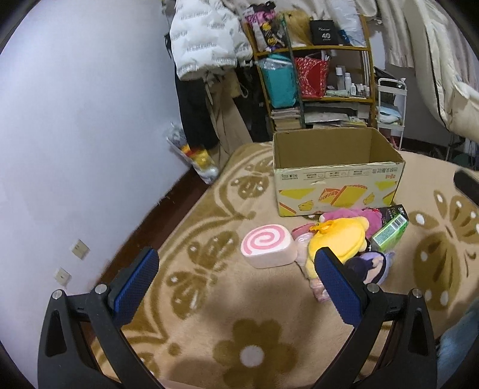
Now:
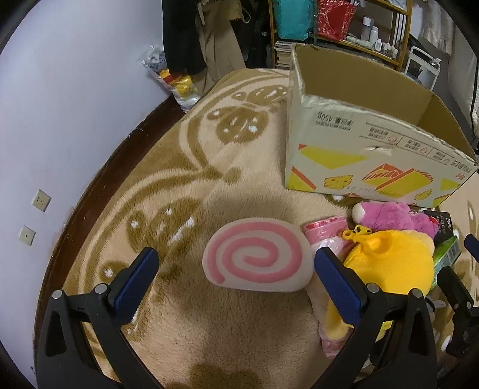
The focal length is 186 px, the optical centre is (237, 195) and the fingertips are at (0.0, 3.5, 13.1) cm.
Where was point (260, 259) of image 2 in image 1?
[267, 239]
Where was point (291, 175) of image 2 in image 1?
[280, 207]
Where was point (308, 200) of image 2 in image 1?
[294, 220]
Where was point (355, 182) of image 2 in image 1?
[316, 204]
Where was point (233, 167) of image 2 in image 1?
[251, 211]
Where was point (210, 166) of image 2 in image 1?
[238, 213]
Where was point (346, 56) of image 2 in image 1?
[306, 131]
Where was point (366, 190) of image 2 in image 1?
[325, 207]
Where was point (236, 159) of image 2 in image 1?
[252, 207]
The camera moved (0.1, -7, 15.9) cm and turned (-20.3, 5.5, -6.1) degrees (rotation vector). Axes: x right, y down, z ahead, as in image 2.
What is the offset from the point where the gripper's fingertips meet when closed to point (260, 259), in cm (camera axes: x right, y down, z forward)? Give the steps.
In image 1: (267, 239)
Lens distortion: small
Corrected for the turn = (267, 239) rotated by (20.3, -5.5, 6.1) degrees = (247, 174)
Parallax in y = 174 - 259 = -85 px
Pixels from centre = 174 - 195 = -21 px
Depth = (focal length · move down - pixels from centre · move ahead) / parallax = (186 · (-7) - (-21) · 15.9) / (-85) = (-1302 - (-333.9)) / (-85) = -968.1 / (-85) = 11.4 cm
Right of the camera ≈ 1.5 cm
Down from the camera ≈ 4.1 cm
Offset = (right, down, depth) - fingertips = (1.5, 4.1, 11.4) - (0.0, 3.5, 13.1) = (1.5, 0.6, -1.7) cm
Is that point where the fingertips would close? yes
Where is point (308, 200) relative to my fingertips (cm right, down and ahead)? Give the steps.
In image 1: (294, 220)
Lens distortion: small
Corrected for the turn = (294, 220) rotated by (20.3, -5.5, 6.1) degrees = (276, 159)
Parallax in y = 159 - 200 = -41 px
Pixels from centre = 159 - 195 = -36 px
Depth = (focal length · move down - pixels from centre · move ahead) / parallax = (186 · (-7) - (-36) · 15.9) / (-41) = (-1302 - (-572.4)) / (-41) = -729.6 / (-41) = 17.8 cm
Right of the camera ≈ 7.3 cm
Down from the camera ≈ 0.5 cm
Offset = (right, down, depth) - fingertips = (7.3, 0.5, 17.8) - (0.0, 3.5, 13.1) = (7.3, -3.0, 4.7) cm
Is that point where the fingertips would close? no
